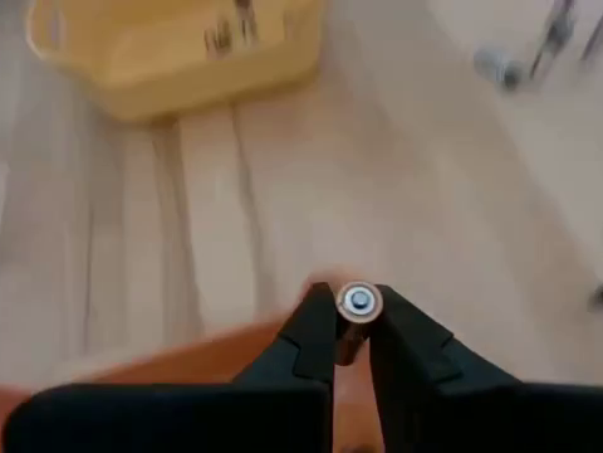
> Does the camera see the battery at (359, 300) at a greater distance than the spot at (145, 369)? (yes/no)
No.
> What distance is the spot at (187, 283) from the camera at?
262 mm.
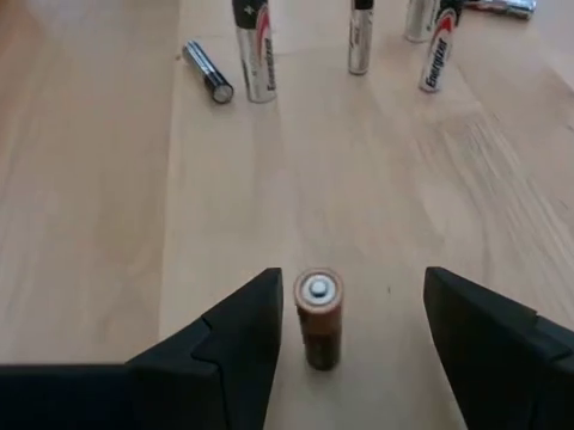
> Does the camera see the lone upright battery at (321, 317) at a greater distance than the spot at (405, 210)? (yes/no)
No.
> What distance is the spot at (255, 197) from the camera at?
146 mm.
